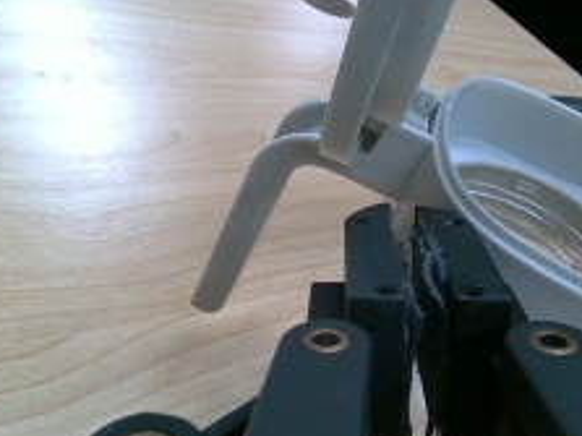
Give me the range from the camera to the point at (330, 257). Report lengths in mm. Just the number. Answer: 233
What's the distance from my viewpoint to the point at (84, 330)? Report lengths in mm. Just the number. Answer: 177
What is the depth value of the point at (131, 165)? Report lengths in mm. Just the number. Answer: 237
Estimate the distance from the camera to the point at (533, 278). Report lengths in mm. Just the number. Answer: 91
